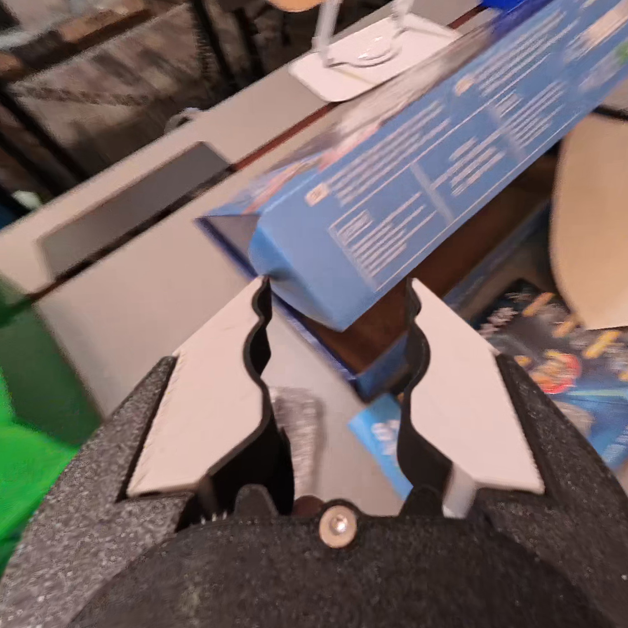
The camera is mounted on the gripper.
Checking: how far is the spot at x=445, y=139 from my camera right now? -> around 14.3 cm
Depth of the spot at x=391, y=267 from the viewer? -> around 13.6 cm
Check whether the distance from the camera to the spot at x=316, y=405 is below 40 cm. (Y/N) -> Y
